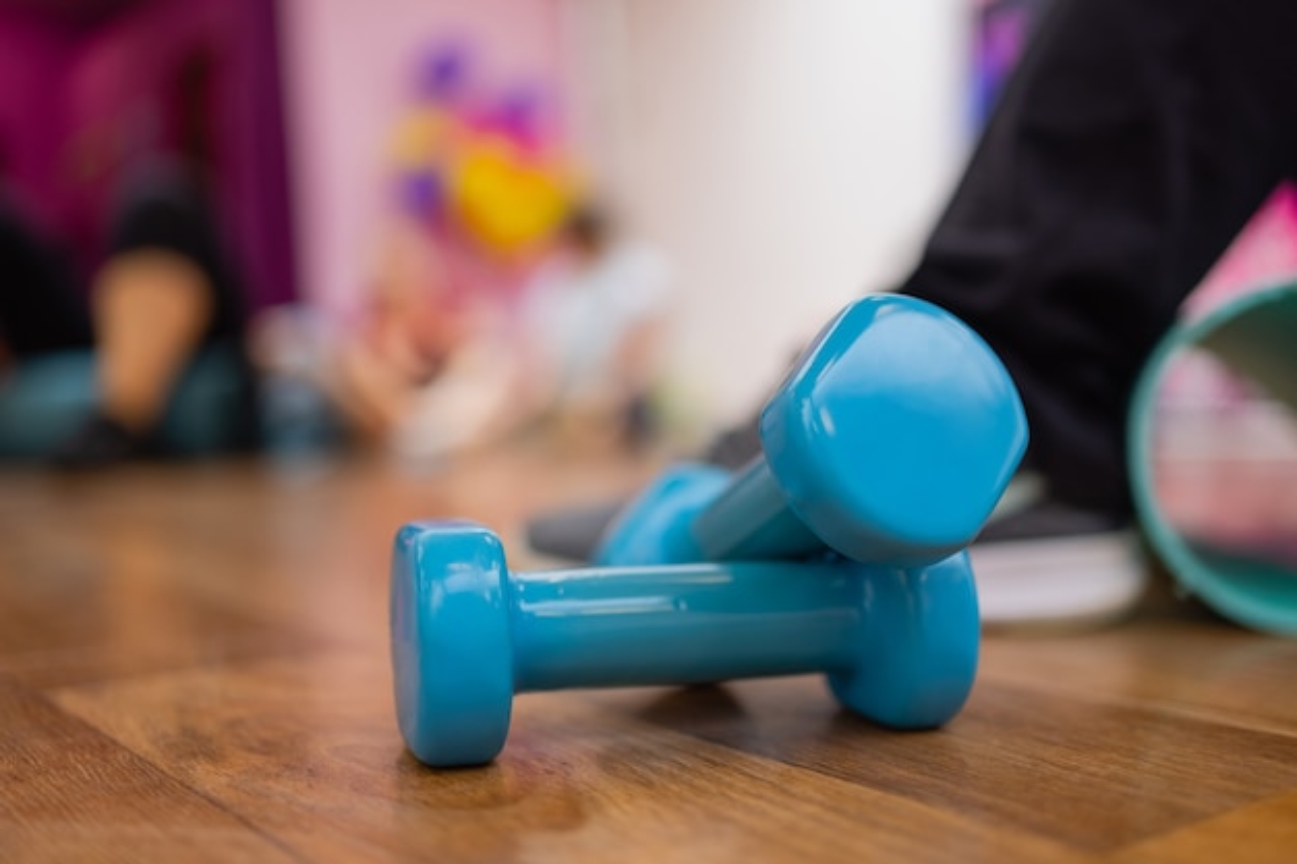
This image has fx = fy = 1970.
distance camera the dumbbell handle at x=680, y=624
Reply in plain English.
The dumbbell handle at x=680, y=624 has a depth from the camera of 540 mm.
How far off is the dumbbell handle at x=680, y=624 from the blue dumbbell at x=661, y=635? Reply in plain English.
The distance of the blue dumbbell at x=661, y=635 from the dumbbell handle at x=680, y=624 is about 6 mm.
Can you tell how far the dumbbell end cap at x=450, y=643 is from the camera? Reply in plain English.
The distance between the camera and the dumbbell end cap at x=450, y=643 comes out to 504 mm.
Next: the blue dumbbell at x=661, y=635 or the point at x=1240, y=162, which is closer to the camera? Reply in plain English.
Of the blue dumbbell at x=661, y=635 and the point at x=1240, y=162, the one in front from the camera's view is the blue dumbbell at x=661, y=635.
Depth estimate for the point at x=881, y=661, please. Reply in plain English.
Looking through the camera, the point at x=881, y=661 is about 552 mm away.
